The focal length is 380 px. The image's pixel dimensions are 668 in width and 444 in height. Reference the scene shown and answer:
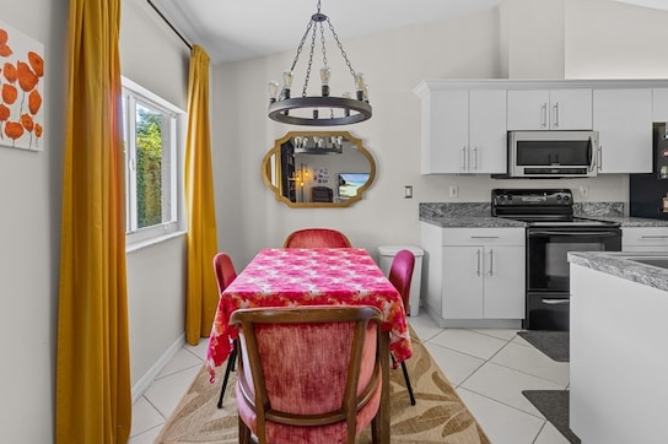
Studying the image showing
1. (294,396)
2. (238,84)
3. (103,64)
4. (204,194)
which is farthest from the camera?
(238,84)

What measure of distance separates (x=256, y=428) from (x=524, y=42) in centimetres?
397

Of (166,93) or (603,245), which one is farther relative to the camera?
(603,245)

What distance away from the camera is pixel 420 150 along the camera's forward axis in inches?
155

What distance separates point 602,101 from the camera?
3.59m

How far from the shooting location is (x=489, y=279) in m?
3.43

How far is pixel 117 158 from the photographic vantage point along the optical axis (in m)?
1.77

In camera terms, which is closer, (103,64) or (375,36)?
(103,64)

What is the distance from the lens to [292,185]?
3.90m

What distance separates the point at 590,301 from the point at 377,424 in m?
1.08

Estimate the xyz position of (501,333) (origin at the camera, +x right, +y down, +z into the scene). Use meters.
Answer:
(1.44, 0.95, 3.42)

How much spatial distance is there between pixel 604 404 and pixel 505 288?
192 centimetres

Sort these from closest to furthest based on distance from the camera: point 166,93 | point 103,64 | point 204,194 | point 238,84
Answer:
point 103,64
point 166,93
point 204,194
point 238,84

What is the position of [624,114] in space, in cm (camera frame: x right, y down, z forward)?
(265, -99, 360)

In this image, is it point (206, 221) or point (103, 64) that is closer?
point (103, 64)

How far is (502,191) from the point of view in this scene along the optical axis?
12.9ft

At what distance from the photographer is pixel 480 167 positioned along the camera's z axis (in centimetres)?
363

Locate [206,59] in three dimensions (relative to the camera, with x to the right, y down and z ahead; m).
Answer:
(-1.14, -1.46, 3.28)

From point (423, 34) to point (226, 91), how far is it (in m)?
2.11

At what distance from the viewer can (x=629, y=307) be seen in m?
1.45

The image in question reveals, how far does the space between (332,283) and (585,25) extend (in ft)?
13.0

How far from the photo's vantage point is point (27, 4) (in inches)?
52.1

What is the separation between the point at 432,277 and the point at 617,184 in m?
2.14
